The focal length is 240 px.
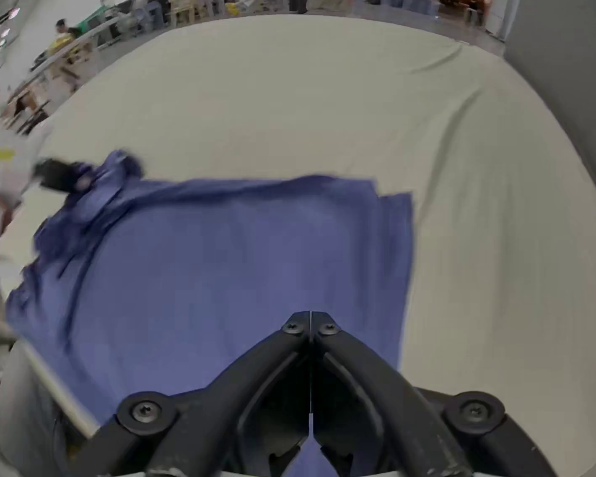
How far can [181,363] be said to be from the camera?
0.628 ft

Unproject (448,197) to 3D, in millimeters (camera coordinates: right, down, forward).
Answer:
(191, -47, 259)

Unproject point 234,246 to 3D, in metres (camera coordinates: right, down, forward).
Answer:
(-0.066, 0.009, 0.245)

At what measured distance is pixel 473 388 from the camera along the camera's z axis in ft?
0.524

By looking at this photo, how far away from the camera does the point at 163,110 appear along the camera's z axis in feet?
1.339

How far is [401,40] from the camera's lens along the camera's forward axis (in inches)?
22.42

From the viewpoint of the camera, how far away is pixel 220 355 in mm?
196

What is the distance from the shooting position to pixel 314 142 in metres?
0.318

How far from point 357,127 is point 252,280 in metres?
0.271

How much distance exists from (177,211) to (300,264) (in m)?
0.166

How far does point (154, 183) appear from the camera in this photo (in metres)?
0.297

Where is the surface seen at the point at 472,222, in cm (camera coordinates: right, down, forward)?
(21.3, -1.3, 24.0)

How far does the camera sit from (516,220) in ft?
0.768

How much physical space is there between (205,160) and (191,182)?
4.5cm

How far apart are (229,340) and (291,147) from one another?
25.4 centimetres

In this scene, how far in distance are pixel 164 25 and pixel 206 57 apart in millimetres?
5941

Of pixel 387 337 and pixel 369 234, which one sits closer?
pixel 387 337

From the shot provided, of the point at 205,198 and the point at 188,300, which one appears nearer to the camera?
the point at 188,300

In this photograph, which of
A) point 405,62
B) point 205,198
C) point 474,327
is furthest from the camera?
point 405,62

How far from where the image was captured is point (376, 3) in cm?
337.3

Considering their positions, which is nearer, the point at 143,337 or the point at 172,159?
the point at 143,337

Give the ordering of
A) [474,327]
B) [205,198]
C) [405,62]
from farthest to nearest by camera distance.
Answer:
1. [405,62]
2. [205,198]
3. [474,327]

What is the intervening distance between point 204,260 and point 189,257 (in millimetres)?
20
